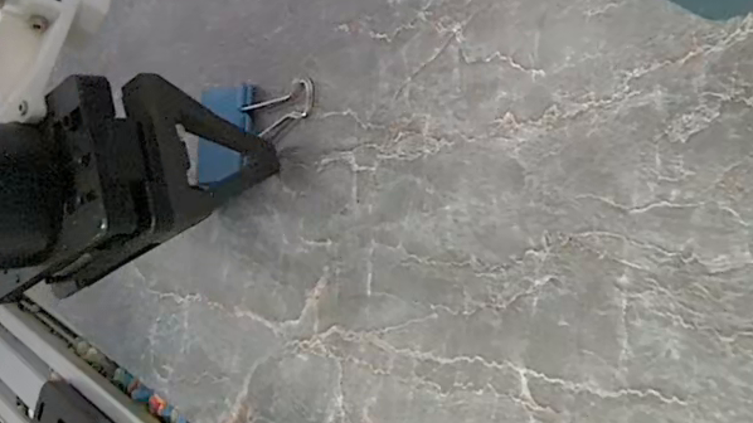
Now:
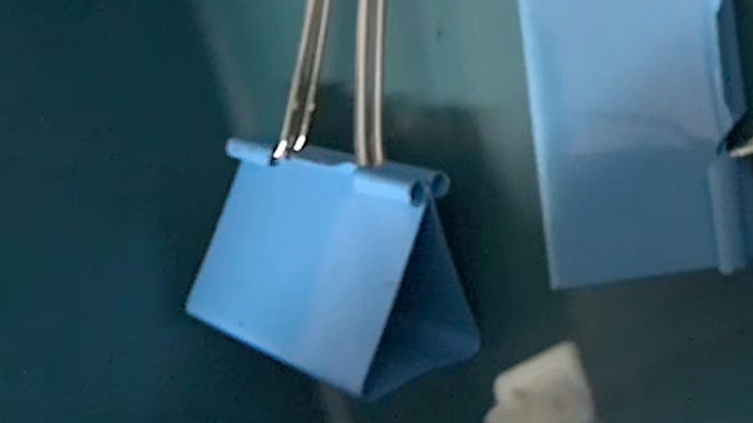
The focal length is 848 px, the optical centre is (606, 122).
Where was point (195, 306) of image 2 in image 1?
out of view
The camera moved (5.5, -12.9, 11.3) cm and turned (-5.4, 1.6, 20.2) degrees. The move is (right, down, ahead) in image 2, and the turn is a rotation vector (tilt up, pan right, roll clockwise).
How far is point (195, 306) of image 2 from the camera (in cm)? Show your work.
Match in image 1: out of view, so can't triangulate
Estimated depth ≈ 14.6 cm
